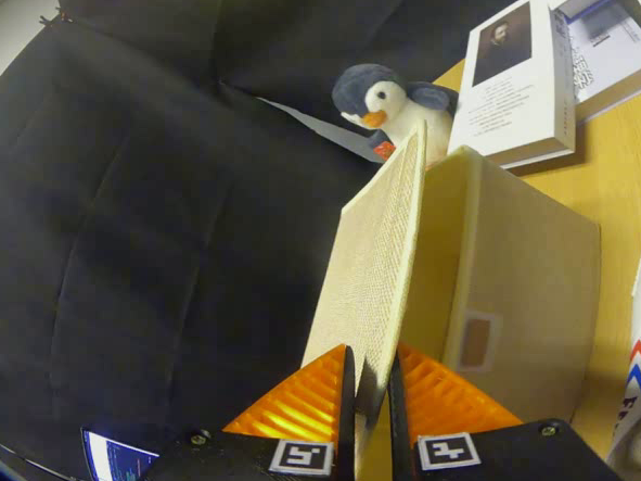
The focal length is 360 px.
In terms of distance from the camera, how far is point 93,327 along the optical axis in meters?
0.814

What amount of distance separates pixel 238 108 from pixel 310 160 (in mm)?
294

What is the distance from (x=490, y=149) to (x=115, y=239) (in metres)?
0.923

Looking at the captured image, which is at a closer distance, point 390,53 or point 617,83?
point 617,83

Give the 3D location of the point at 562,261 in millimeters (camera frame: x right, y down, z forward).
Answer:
(166, 21, 207)

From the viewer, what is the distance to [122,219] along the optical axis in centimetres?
87.7

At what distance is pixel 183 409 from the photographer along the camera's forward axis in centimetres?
87.3

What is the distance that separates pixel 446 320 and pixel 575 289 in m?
0.130

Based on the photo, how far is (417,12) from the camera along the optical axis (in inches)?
20.55

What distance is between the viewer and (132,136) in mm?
898

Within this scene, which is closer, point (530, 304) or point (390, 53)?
point (530, 304)

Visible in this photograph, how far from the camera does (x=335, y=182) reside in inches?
42.08

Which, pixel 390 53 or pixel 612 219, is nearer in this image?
pixel 612 219

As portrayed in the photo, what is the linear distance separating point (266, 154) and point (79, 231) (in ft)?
2.000

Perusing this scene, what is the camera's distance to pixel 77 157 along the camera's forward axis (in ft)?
2.749

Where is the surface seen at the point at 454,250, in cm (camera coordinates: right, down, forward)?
(7.0, 0.7, 17.7)

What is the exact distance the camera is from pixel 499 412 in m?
0.083

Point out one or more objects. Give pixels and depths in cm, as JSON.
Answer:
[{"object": "small penguin plush", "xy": [388, 108], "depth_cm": 43.0}, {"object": "storage box", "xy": [518, 276], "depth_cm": 18.6}]
